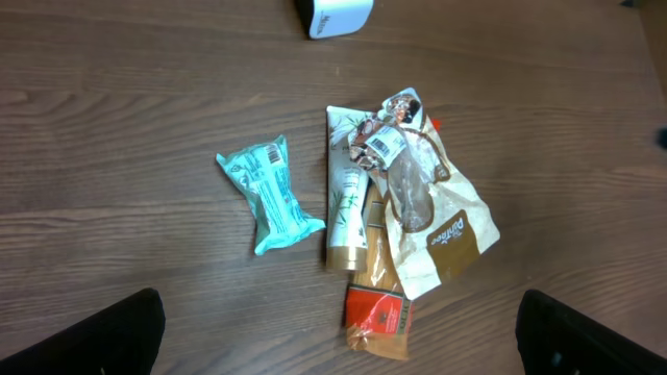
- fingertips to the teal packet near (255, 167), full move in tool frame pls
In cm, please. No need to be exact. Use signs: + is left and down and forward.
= 9, 7, 28
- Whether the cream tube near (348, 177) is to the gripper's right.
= yes
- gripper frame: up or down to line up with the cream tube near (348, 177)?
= down
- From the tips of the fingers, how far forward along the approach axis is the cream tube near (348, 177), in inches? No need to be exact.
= 12
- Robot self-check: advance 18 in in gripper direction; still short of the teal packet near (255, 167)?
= no
